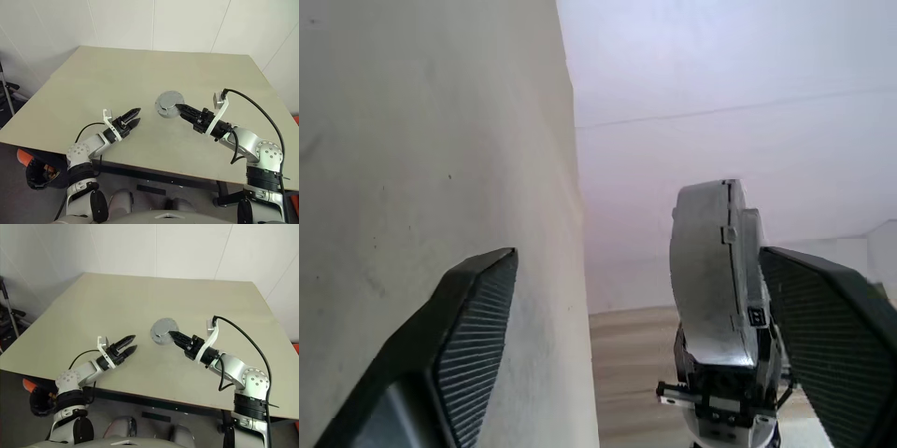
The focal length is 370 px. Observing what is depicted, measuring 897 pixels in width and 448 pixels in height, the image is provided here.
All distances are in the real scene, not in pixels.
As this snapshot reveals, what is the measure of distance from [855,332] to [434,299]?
0.08m

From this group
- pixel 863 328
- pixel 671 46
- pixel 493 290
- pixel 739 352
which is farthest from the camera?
pixel 671 46

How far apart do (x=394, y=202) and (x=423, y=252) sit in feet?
0.08

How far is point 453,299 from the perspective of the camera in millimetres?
68

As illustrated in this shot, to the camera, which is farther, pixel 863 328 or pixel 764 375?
pixel 764 375

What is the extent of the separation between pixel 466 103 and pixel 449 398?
0.600 feet

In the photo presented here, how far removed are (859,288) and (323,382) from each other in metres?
0.12

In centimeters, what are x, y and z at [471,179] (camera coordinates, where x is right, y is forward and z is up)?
(-7.2, 20.2, 2.8)

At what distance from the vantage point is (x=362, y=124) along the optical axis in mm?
112

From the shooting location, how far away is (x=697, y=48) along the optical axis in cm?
77.5

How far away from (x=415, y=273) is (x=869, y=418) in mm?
135

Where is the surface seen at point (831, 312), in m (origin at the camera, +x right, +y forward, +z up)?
(0.045, 0.071, -0.016)

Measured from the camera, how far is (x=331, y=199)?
0.316 feet

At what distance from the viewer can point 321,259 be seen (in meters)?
0.09

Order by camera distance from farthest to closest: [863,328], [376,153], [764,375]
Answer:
[764,375] → [376,153] → [863,328]

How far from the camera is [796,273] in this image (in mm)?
85

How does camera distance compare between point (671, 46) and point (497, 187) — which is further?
point (671, 46)

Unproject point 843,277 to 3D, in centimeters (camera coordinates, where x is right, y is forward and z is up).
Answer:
(4.9, 7.4, -0.9)

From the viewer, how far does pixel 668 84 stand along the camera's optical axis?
869 millimetres

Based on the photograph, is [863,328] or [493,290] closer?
[863,328]

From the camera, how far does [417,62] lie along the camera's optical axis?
15.3cm

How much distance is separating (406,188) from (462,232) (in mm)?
49

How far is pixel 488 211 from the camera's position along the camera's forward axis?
8.74 inches
